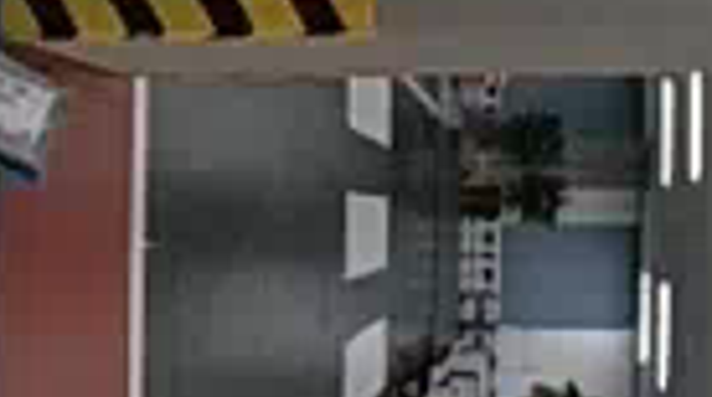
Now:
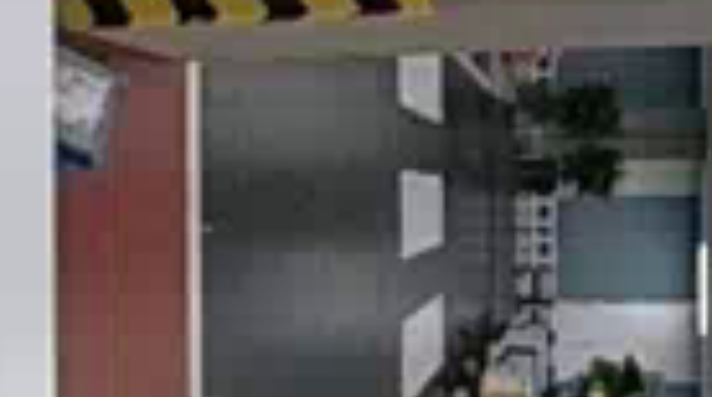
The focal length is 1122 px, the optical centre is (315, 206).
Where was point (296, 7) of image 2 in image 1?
[243, 26]
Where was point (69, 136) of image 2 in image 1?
[11, 147]
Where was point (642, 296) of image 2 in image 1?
[583, 323]
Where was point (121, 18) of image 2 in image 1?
[68, 30]
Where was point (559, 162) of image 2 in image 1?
[503, 188]
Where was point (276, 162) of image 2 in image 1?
[221, 180]
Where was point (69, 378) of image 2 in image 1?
[5, 391]
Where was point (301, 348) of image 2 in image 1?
[243, 366]
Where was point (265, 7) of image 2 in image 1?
[212, 25]
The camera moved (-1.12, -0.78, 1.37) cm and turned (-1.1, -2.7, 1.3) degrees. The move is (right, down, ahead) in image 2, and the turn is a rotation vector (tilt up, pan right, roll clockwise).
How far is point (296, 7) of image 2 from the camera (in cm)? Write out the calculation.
Same point in image 1: (243, 26)
Lens distortion: small
With the camera's turn undone = (243, 26) rotated by (1.1, 2.7, -1.3) degrees = (292, 5)
Shift in x = 292 - 296 = -4 px, too small to triangulate
Estimated depth ≈ 225.2 cm
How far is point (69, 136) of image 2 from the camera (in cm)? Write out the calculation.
Same point in image 1: (11, 147)
Lens distortion: small
With the camera's turn undone = (11, 147) rotated by (1.1, 2.7, -1.3) degrees = (65, 132)
Shift in x = 65 - 69 = -4 px, too small to triangulate
Estimated depth ≈ 221.9 cm
